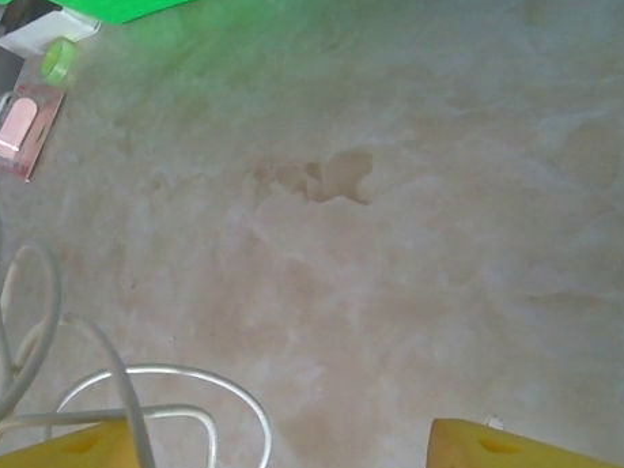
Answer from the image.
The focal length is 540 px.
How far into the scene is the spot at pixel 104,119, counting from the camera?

42.7 cm.

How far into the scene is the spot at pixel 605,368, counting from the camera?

16.3 cm.

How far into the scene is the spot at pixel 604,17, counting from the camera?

19.7 cm.

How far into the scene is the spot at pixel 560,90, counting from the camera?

19.8 cm.

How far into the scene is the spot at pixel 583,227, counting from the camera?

17.9 cm.

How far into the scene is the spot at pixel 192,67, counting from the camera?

36.4 cm.

